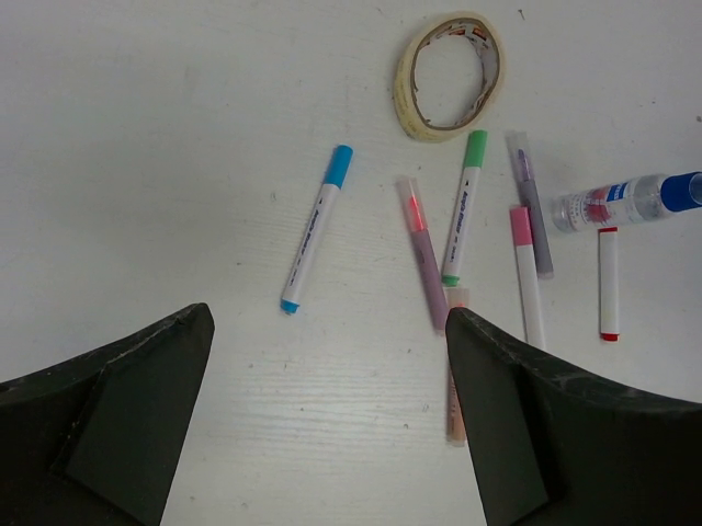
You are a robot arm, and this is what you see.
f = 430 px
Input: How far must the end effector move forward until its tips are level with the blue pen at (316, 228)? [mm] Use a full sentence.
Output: Counting only the direction the gripper points, the blue pen at (316, 228) is ahead of the jaw tips by 128 mm.
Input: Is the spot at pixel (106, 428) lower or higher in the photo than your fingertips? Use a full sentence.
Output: In the photo, the spot at pixel (106, 428) appears lower than the fingertips.
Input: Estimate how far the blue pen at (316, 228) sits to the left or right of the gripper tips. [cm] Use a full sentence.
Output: For the fingers to line up with the blue pen at (316, 228), the hand should shift 1.4 cm left.
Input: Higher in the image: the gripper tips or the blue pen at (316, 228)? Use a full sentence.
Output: The blue pen at (316, 228) is higher in the image.
